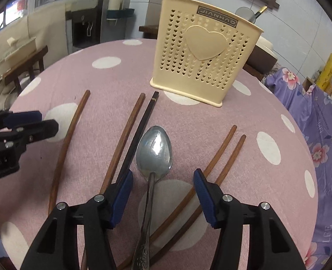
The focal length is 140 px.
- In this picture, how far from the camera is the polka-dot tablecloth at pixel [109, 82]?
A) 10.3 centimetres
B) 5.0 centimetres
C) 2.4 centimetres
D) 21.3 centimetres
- D
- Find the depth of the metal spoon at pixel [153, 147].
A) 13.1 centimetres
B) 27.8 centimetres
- A
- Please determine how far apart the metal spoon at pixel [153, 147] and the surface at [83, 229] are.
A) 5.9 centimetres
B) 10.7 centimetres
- B
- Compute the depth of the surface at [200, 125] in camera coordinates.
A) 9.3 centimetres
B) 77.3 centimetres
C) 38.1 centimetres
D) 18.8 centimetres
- D
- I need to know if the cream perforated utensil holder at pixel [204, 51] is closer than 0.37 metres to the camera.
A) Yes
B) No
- A
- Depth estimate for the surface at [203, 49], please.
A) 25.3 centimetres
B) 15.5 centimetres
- B
